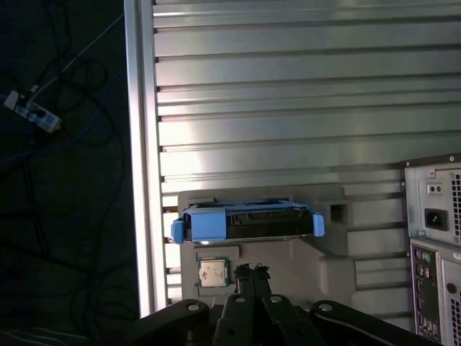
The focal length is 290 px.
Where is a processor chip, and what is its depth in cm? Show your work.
Location: (213, 269)
Opposite edges: (212, 258), (213, 286)
Size in the image = √((213 − 212)² + (286 − 258)²) = 28 px
Physical size ≈ 3.4 cm
Distance from the camera = focal length × physical size ÷ size in the image = 290 × 3.4 ÷ 28 = 35.2 cm
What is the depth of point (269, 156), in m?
0.374
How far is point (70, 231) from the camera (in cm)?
114.3
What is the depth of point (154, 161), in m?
0.369
